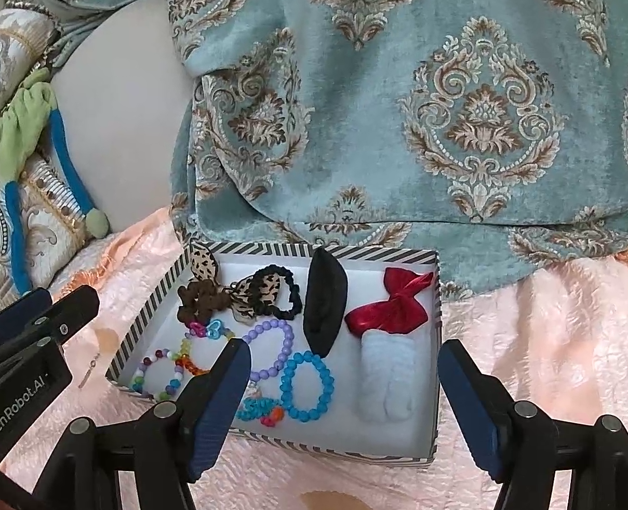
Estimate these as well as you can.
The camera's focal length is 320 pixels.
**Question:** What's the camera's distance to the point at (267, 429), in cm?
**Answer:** 24.9 centimetres

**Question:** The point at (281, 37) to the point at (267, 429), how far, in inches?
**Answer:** 19.2 inches

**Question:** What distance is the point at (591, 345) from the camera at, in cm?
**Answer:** 22.0 centimetres

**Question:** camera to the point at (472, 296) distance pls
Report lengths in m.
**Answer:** 0.322 metres

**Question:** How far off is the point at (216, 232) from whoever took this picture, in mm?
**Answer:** 473 millimetres

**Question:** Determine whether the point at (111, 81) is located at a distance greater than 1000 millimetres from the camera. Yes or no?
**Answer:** no

